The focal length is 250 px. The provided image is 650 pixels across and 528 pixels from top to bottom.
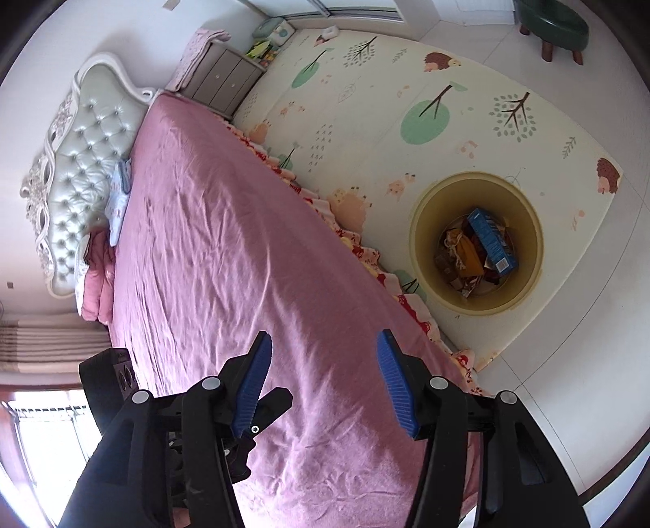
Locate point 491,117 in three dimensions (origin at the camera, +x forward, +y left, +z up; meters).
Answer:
(0.557, -0.552, 0.512)

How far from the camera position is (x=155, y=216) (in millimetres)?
670

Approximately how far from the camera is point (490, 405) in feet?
0.216

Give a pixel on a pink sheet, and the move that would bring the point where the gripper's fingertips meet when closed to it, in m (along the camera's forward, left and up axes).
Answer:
(228, 244), offset (0.277, 0.165, 0.086)

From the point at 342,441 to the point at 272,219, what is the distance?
36.6cm

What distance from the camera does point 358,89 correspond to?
2.753 feet

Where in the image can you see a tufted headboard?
[77, 163]

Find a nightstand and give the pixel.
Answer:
(224,81)

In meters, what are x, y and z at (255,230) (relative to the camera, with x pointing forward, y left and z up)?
(0.392, 0.111, 0.069)

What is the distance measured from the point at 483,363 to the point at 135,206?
153.5 cm

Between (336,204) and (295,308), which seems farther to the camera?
(336,204)

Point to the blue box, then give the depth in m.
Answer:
[494,240], 0.494 m

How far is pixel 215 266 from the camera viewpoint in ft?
1.396

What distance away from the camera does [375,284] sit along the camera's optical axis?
464 mm

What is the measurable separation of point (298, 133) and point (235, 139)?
1.099ft

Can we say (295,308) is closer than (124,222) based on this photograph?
Yes

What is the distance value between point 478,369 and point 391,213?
1.845ft

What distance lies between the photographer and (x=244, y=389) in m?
0.076

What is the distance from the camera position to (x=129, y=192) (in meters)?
1.078

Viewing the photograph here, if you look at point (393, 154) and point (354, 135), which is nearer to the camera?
point (393, 154)

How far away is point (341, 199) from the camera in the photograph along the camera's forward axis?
2.860 feet
